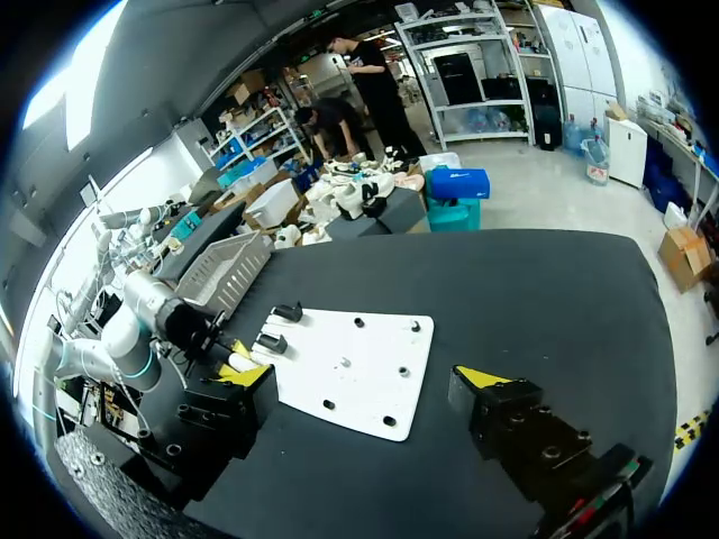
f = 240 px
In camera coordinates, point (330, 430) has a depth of 248 mm.
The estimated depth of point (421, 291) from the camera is 336 mm.
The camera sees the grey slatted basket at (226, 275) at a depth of 480 mm.
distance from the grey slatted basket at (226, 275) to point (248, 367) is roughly 287 mm
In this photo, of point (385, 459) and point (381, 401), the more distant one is point (381, 401).
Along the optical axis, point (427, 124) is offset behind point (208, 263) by 2714 mm.
